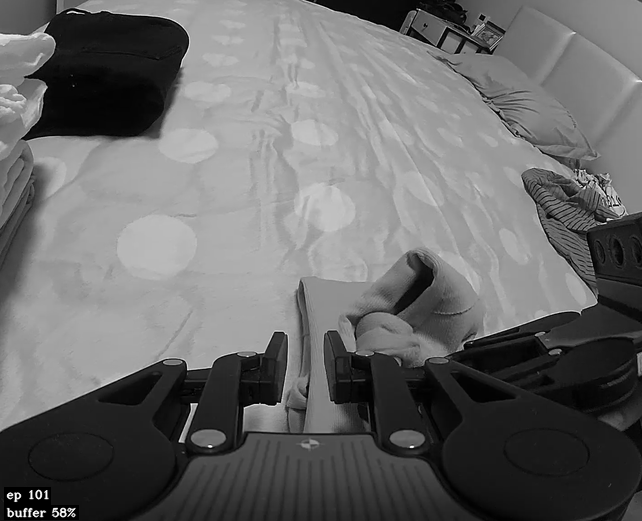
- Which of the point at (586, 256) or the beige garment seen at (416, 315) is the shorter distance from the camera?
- The beige garment seen at (416, 315) is nearer the lens.
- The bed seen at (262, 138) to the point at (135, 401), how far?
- Estimated: 15.8 inches.
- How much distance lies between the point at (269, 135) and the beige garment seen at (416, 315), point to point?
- That's roughly 12.8 inches.
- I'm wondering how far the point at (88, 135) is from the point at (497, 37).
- Looks like 86.1 inches.
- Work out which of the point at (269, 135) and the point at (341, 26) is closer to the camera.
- That would be the point at (269, 135).
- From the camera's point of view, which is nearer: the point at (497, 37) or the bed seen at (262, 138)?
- The bed seen at (262, 138) is closest.
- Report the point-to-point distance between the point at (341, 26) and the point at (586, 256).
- Just about 43.4 inches.
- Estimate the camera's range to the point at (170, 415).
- I'd estimate 2.8 inches.
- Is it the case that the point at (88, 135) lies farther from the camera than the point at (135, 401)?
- Yes.
